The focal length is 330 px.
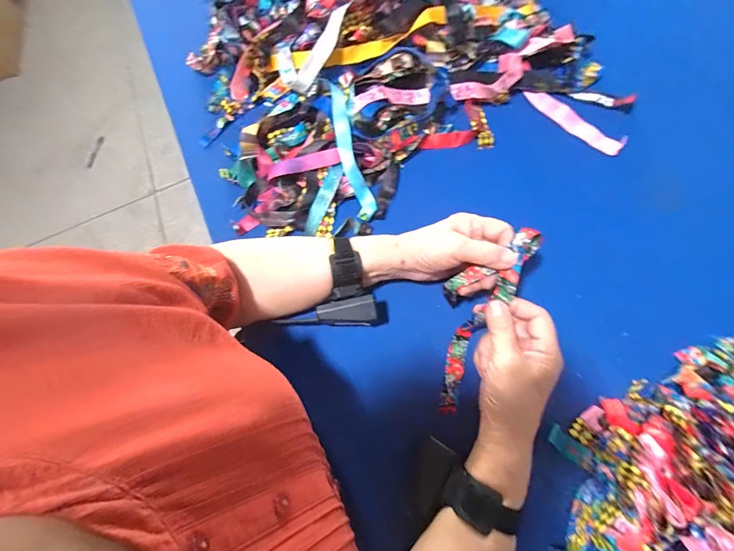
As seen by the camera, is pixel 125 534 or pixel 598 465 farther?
pixel 598 465

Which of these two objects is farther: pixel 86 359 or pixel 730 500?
pixel 730 500

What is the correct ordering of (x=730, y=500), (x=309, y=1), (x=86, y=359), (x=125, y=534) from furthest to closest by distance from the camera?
(x=309, y=1)
(x=730, y=500)
(x=86, y=359)
(x=125, y=534)

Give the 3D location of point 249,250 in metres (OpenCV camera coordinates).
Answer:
(-0.143, -0.030, 0.404)

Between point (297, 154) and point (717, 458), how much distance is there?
58.6 centimetres

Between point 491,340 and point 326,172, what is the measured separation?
1.019ft

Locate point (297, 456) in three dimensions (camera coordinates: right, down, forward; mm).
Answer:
(-54, 140, 257)

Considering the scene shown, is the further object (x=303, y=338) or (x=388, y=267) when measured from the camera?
(x=303, y=338)

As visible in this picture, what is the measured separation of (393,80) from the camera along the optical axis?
0.476 metres

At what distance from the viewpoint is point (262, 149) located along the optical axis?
0.488 meters

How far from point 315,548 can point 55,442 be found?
6.51 inches

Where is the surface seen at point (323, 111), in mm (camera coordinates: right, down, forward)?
(-60, -230, 467)

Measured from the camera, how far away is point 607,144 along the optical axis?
45.5 cm

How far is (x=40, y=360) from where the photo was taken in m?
0.185

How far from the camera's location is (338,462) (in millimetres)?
391

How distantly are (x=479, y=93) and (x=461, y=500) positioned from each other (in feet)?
1.676

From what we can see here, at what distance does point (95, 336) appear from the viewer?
20.6cm

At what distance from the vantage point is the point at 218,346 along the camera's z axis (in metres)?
0.266

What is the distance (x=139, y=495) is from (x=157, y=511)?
0.042 ft

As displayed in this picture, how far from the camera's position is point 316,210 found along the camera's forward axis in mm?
460

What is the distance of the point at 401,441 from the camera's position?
0.376 m

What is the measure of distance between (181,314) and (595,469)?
1.394 feet

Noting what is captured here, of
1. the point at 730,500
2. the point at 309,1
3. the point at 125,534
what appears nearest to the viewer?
the point at 125,534
